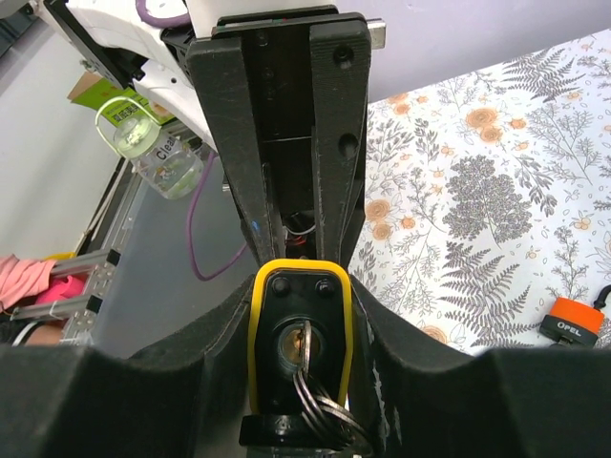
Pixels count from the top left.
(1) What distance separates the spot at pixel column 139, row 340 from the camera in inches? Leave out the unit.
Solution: 26
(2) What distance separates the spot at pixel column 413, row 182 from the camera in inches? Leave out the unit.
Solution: 22
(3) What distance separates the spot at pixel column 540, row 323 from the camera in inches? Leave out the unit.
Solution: 15
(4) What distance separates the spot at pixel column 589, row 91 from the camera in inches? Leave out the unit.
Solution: 21
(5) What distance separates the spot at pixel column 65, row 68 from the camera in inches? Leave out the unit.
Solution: 45
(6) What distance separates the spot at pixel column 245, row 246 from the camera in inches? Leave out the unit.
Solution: 26
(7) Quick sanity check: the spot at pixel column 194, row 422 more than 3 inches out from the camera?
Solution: no
